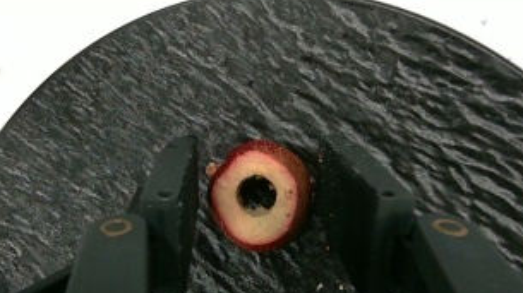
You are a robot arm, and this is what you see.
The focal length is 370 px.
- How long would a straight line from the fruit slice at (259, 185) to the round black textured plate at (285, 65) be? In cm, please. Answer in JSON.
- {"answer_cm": 4.0}
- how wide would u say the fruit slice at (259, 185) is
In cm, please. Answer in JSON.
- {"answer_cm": 2.6}
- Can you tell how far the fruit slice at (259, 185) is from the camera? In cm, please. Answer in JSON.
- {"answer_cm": 10.2}
